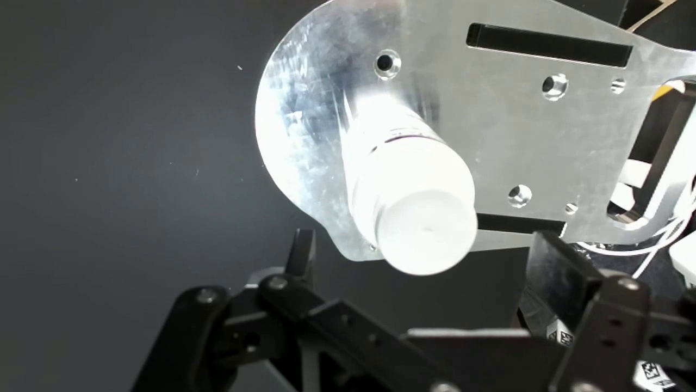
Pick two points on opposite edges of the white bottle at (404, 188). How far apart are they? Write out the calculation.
Actual size ≈ 5.1 cm
Endpoints: (361, 233), (447, 146)
Size in the image = √((447 - 361)² + (233 - 146)²) = 122 px
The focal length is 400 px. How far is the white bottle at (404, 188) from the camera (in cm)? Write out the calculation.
Depth = focal length × actual size / size in the image = 400 × 5.1 / 122 = 16.7 cm
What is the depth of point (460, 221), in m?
0.15
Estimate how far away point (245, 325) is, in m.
0.11
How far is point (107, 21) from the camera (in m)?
0.22
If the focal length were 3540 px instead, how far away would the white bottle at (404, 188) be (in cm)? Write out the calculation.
Depth = focal length × actual size / size in the image = 3540 × 5.1 / 122 = 148.0 cm
